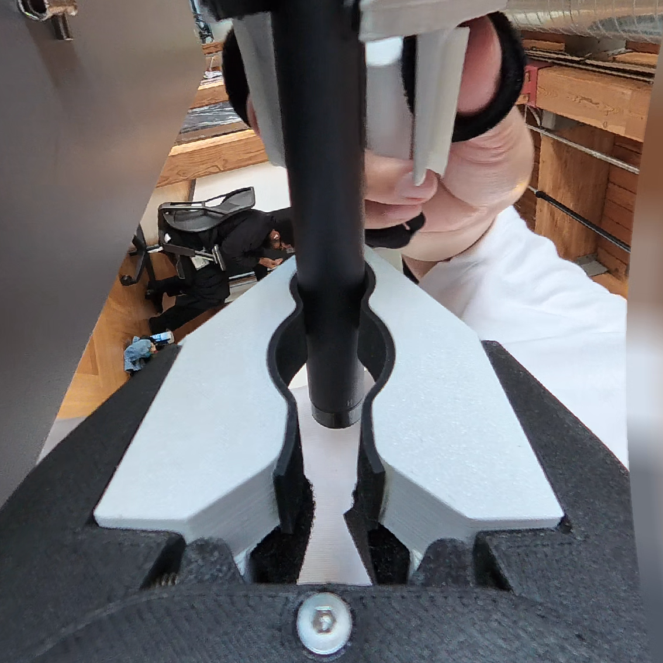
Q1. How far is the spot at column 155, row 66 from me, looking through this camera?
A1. Roughly 37.9 cm

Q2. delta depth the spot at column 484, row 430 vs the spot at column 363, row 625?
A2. Roughly 2.5 cm

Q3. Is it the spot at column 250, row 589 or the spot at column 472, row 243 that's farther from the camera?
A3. The spot at column 472, row 243

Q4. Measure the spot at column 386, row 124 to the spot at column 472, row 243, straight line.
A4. Roughly 23.1 cm

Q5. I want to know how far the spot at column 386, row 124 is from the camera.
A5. Roughly 15.2 cm

